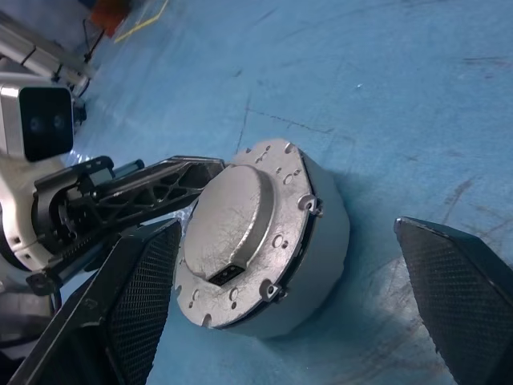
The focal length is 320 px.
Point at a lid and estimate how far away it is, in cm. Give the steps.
Pixel: (233, 220)
Opposite edges: (243, 333), (288, 141)
Size in pixels = sqrt((288 - 243)**2 + (333 - 141)**2) = 197 px
True size ~ 9.0 cm
Depth = focal length * true size / size in pixels = 320 * 9.0 / 197 = 14.6 cm
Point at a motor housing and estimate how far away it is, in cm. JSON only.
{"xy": [325, 241], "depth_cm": 13.1}
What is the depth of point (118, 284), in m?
0.065
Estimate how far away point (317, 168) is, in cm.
14.7
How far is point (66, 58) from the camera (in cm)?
80.2
